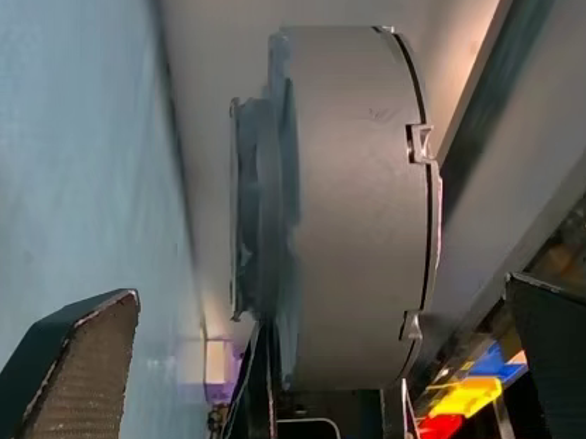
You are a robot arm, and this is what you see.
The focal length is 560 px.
In this photo, does the point at (192, 118) lie less than 40 cm from the point the shot was taken from? no
Of the point at (121, 179) and the point at (313, 193), which has the smaller depth? Tell me briefly. the point at (313, 193)
dist the housing near (345, 207) to the point at (347, 291)? Tell me briefly. Best guess: 1.4 cm.
Given the point at (19, 154) and the housing near (345, 207), return the one closer to the camera. Tell me briefly. The housing near (345, 207) is closer.
So is the point at (26, 372) further from the camera than 10 cm, would you say? no
